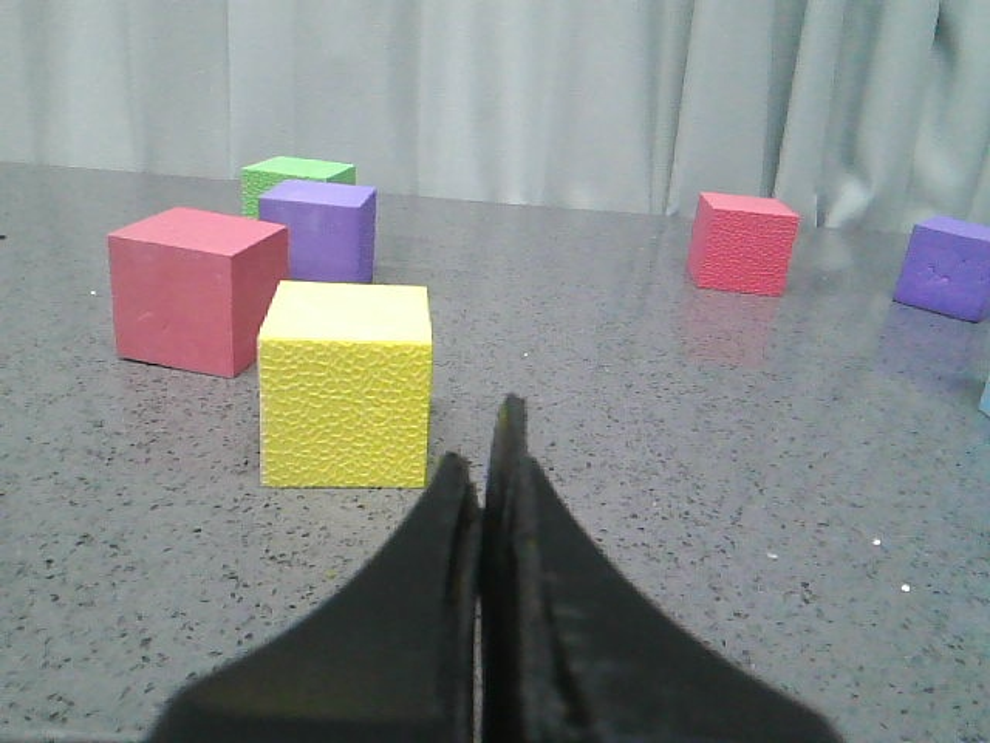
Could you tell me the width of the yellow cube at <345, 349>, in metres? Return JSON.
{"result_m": 0.059}
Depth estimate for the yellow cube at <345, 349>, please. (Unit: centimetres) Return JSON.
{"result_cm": 26.3}
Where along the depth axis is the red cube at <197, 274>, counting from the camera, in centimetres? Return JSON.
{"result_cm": 34.1}
